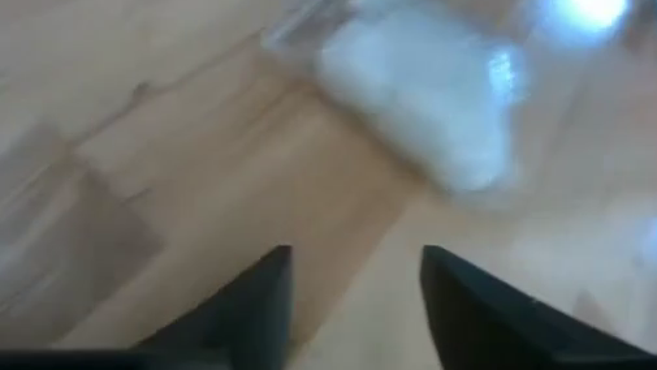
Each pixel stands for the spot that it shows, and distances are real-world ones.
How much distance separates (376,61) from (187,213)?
80 mm

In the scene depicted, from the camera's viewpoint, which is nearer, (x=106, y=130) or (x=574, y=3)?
(x=106, y=130)

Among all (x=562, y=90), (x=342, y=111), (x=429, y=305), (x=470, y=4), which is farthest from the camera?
(x=562, y=90)

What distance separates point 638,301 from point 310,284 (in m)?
0.18

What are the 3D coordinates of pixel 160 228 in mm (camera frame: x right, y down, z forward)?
(-42, 11, 105)

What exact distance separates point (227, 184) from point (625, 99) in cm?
29.2

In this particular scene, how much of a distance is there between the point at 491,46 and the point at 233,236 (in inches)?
6.78

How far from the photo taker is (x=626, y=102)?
11.27 inches

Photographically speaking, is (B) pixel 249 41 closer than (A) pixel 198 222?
No

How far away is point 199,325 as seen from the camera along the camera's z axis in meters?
0.06

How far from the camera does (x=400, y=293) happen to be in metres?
0.14

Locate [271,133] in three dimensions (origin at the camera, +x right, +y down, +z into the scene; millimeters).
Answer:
(-18, -16, 131)

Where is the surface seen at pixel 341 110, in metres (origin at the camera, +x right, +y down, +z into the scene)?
(0.004, -0.026, 0.148)

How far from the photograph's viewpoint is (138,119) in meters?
0.11

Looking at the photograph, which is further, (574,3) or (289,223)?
(574,3)

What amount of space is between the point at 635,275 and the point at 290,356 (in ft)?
0.65

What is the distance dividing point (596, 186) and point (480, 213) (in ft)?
0.33

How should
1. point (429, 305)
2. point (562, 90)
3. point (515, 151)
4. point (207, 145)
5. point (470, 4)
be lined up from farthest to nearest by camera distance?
point (562, 90) → point (470, 4) → point (515, 151) → point (207, 145) → point (429, 305)

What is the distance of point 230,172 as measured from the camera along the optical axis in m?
0.12

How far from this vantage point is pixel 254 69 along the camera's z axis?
0.14m

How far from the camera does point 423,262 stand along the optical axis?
0.10m

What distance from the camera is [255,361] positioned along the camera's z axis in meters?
0.06

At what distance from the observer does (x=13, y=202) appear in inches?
3.56
